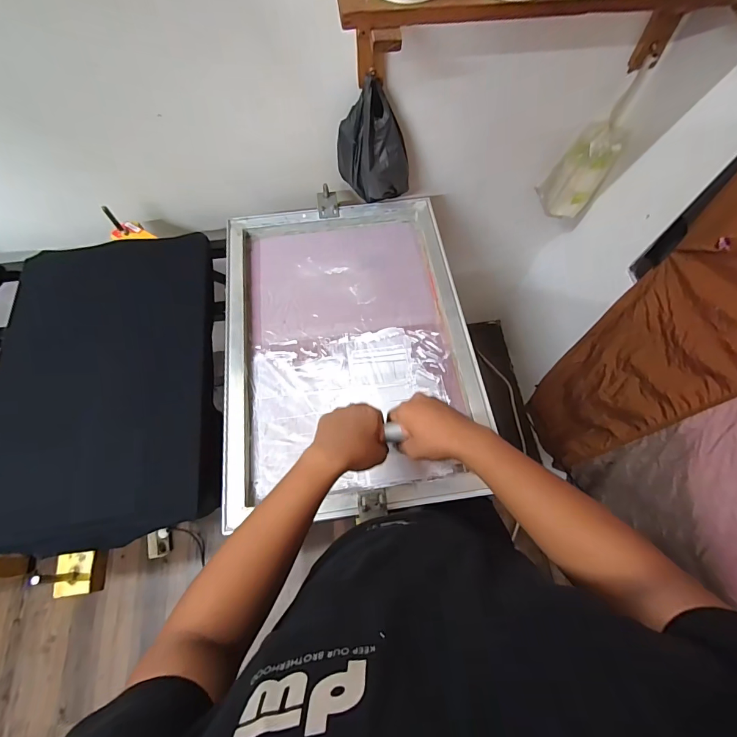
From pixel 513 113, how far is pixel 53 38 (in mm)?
994

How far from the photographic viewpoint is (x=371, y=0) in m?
0.518

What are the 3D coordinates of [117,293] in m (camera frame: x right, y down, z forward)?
(-0.563, -0.167, 0.869)

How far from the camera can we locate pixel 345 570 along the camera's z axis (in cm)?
38.2

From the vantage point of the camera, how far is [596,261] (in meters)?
1.029

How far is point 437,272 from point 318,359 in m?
0.312

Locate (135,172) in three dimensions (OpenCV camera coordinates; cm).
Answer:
(-56.9, -47.8, 94.9)

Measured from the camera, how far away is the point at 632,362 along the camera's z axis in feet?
3.012

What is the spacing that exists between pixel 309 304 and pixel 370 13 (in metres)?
0.466

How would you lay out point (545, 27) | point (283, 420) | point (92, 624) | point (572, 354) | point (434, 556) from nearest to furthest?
point (434, 556)
point (283, 420)
point (545, 27)
point (572, 354)
point (92, 624)

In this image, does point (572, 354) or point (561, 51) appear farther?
point (572, 354)

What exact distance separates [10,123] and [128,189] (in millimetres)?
240

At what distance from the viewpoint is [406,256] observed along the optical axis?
2.797 feet

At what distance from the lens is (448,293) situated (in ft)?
2.605

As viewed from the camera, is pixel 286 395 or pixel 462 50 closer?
pixel 286 395

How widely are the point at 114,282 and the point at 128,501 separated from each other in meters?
0.475

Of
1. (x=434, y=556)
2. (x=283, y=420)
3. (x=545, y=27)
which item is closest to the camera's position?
(x=434, y=556)

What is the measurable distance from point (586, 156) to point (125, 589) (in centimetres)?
191.1

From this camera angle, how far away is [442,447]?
50.3 centimetres

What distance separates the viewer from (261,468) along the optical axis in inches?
26.16

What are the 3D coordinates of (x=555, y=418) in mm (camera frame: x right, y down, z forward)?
(603, 160, 1251)

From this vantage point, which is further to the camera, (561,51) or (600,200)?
(600,200)

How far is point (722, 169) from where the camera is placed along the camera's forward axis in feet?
2.239
